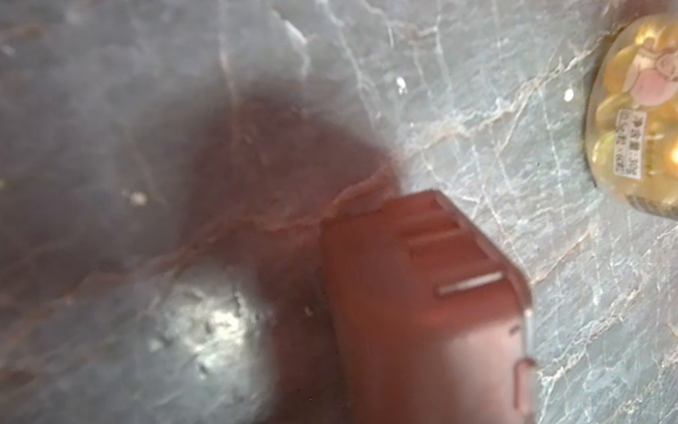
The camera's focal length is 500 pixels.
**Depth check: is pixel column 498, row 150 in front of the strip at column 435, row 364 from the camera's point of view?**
No

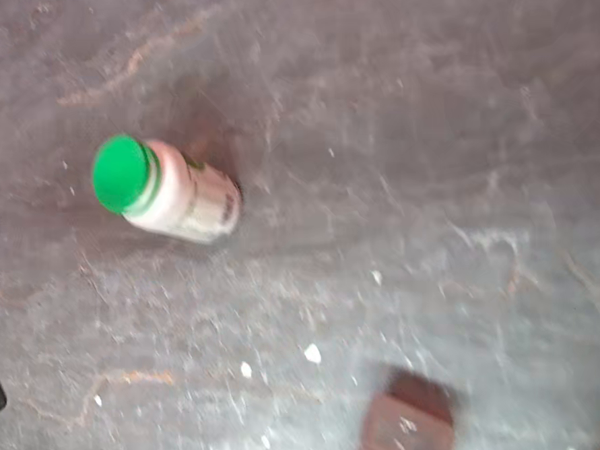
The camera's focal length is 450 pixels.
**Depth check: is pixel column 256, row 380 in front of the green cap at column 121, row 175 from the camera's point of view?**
No

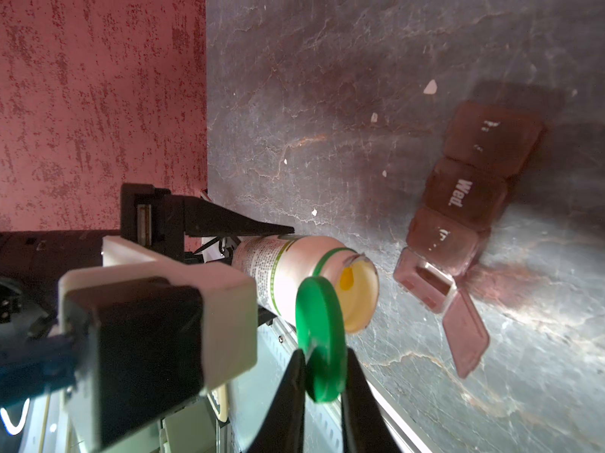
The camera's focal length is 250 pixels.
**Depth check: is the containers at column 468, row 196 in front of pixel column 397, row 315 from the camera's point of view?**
Yes

